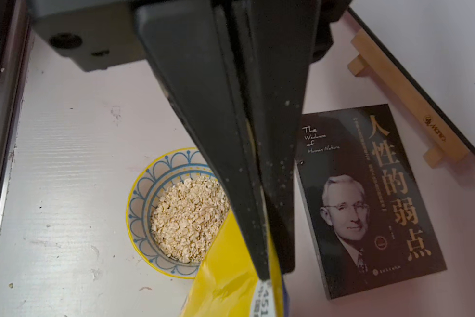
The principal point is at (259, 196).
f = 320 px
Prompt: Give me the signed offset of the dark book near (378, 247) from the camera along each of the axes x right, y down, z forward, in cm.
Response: 13.6, 6.1, 37.0

